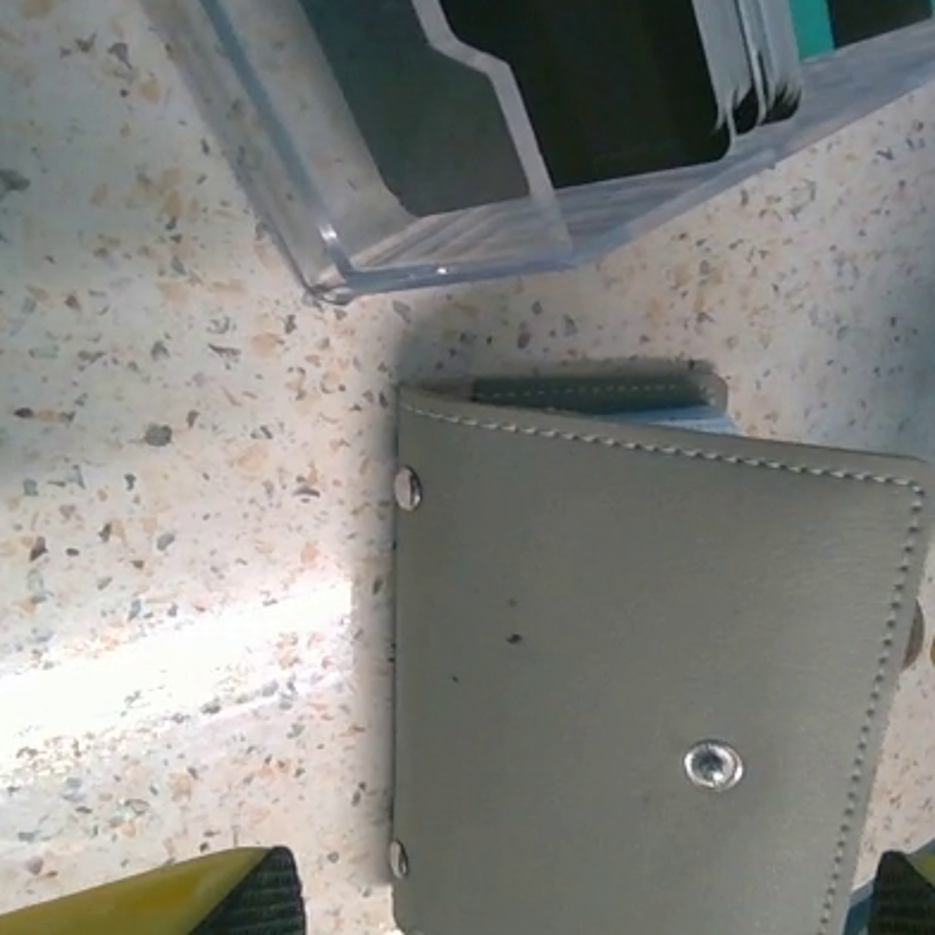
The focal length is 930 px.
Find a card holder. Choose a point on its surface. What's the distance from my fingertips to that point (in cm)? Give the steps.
Where the fingertips would meet: pixel (584, 897), depth ~ 9.3 cm
Card holder: pixel (654, 618), depth ~ 14.3 cm
Ahead = object depth - fingertip depth = 14.3 - 9.3 = 5.0 cm
Right of the fingertips ~ 1.1 cm
Down from the fingertips ~ -2.5 cm
Distance = sqrt(ahead**2 + right**2 + down**2) = sqrt(5.0**2 + 1.1**2 + (-2.5)**2) = 5.7 cm
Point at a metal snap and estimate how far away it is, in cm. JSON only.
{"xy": [711, 766], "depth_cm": 14.8}
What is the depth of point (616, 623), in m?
0.145
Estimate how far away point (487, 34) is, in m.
0.106
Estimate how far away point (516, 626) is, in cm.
15.1
